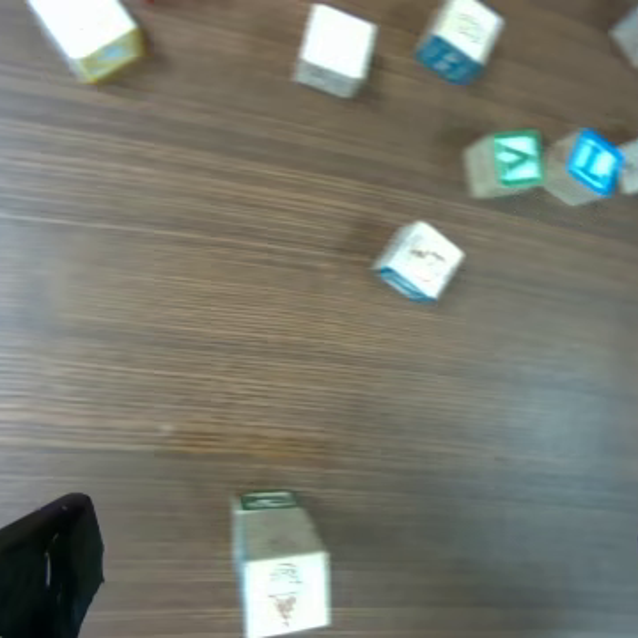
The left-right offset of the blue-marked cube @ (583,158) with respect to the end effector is 11.5 centimetres to the right.
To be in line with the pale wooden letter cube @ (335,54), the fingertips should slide 2.3 centimetres to the left.
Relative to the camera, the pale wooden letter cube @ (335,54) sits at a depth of 28.3 centimetres.
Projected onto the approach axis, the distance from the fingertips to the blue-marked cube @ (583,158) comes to 26.3 centimetres.
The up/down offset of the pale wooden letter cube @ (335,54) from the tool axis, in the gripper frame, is 6.6 centimetres up.
